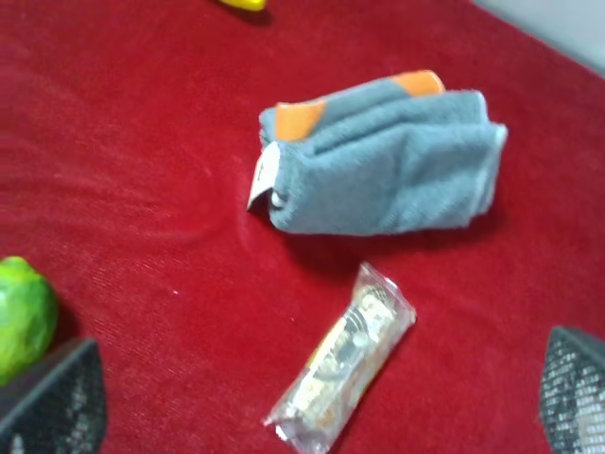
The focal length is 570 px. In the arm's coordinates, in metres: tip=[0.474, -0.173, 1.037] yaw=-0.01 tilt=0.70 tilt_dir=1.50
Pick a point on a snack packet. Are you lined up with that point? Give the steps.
Snack packet: at (309, 416)
Spot straight below the gripper: (287, 399)
Offset right in the picture ≈ 0.015 m
Offset up in the picture ≈ -0.011 m
Picture right, in the arm's axes = (cos(yaw), sin(yaw)) = (cos(-0.01), sin(-0.01)) = (1.000, -0.010)
Picture up, in the arm's axes = (-sin(yaw), cos(yaw)) = (0.010, 1.000)
Move = offset right × picture right + offset up × picture up = 0.015 × (1.000, -0.010) + (-0.011) × (0.010, 1.000) = (0.015, -0.011) m
Goal = tip + move = (0.474, -0.173) + (0.015, -0.011) = (0.489, -0.184) m
Length of the move = √(0.015² + (-0.011)²) = 0.019 m
Lined up (within 0.02 m)? 0.019 < 0.02, so yes
